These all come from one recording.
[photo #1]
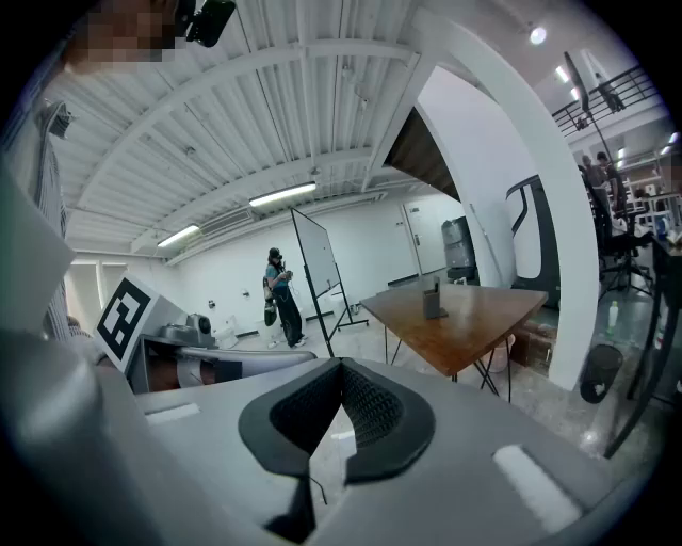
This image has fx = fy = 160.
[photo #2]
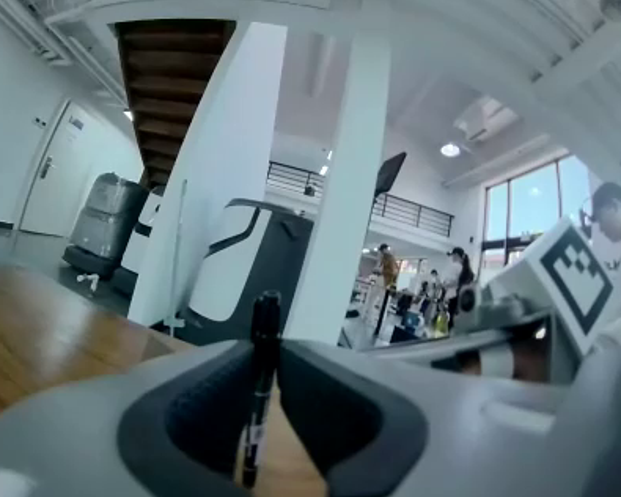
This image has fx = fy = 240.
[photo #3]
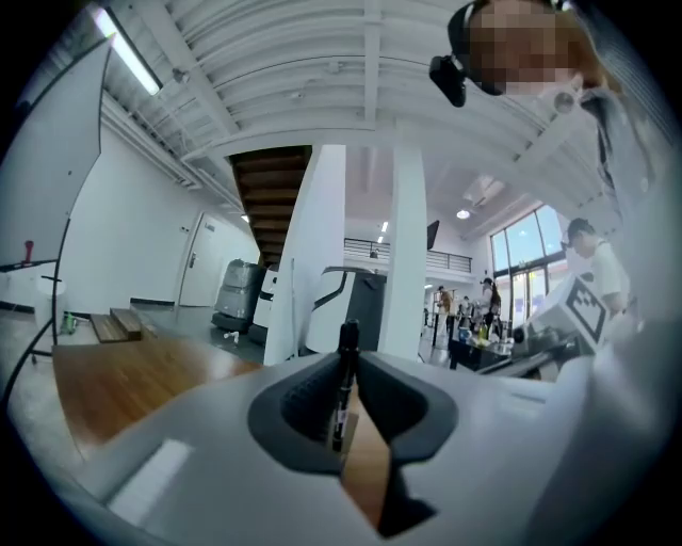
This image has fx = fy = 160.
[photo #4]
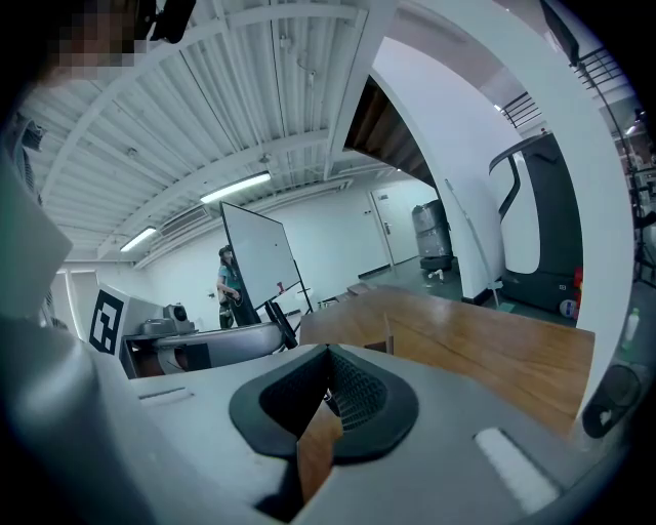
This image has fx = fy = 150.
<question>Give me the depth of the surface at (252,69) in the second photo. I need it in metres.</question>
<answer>1.61 metres.</answer>
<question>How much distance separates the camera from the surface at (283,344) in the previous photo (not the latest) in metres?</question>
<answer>1.19 metres.</answer>
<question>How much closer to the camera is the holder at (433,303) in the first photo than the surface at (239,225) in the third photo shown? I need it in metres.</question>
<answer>3.04 metres.</answer>
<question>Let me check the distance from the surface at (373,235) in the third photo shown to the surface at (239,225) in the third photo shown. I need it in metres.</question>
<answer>4.71 metres.</answer>
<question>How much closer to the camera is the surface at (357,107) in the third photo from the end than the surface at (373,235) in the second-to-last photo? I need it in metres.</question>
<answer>5.22 metres.</answer>
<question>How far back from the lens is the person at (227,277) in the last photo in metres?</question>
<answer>1.88 metres.</answer>
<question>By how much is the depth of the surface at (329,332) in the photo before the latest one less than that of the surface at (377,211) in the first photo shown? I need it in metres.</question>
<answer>2.50 metres.</answer>
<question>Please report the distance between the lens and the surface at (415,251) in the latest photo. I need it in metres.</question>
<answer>3.68 metres.</answer>
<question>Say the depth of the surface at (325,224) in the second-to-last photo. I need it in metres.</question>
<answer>2.06 metres.</answer>
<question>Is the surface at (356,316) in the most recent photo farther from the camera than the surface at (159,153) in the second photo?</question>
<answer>No.</answer>
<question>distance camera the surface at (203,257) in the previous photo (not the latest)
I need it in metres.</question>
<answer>2.72 metres.</answer>
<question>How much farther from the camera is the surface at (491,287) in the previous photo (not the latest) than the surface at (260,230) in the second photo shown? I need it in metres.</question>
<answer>1.10 metres.</answer>
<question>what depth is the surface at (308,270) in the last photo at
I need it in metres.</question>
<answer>3.40 metres.</answer>
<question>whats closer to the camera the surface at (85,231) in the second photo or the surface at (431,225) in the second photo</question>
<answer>The surface at (85,231) in the second photo.</answer>
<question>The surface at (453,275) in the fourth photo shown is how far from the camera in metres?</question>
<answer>1.65 metres.</answer>
